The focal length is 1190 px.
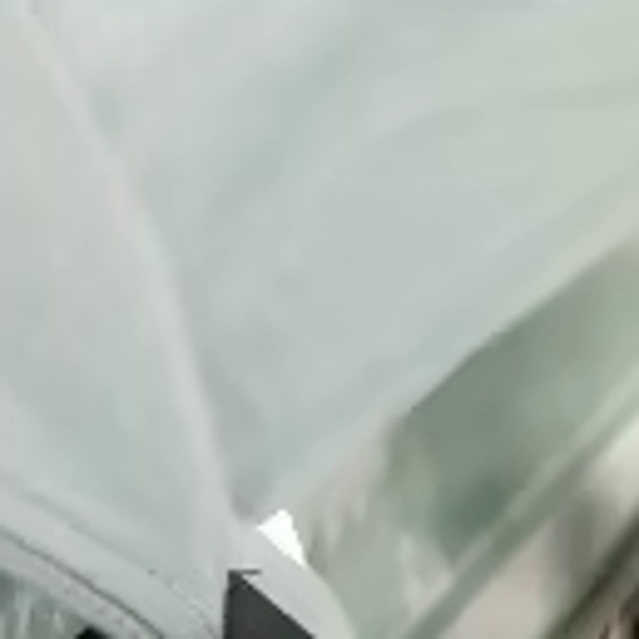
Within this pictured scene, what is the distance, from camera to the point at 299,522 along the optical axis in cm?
42.9

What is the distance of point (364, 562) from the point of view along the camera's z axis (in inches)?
18.15

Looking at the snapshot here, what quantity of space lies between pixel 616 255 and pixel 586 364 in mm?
61

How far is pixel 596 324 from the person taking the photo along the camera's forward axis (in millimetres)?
605

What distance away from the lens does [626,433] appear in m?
0.637

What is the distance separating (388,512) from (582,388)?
0.165 m

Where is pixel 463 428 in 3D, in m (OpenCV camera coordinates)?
(0.061, 0.047, 0.513)

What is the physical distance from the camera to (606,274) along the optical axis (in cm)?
61.1

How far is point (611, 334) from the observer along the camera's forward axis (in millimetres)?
619

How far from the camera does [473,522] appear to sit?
0.521 metres

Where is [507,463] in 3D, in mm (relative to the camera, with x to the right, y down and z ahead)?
(85, 65, 543)

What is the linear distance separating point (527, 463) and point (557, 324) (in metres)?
0.067

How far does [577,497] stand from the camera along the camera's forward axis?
597mm

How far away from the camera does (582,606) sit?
1.945ft

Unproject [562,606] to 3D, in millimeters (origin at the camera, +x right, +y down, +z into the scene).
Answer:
(119, 141, 586)
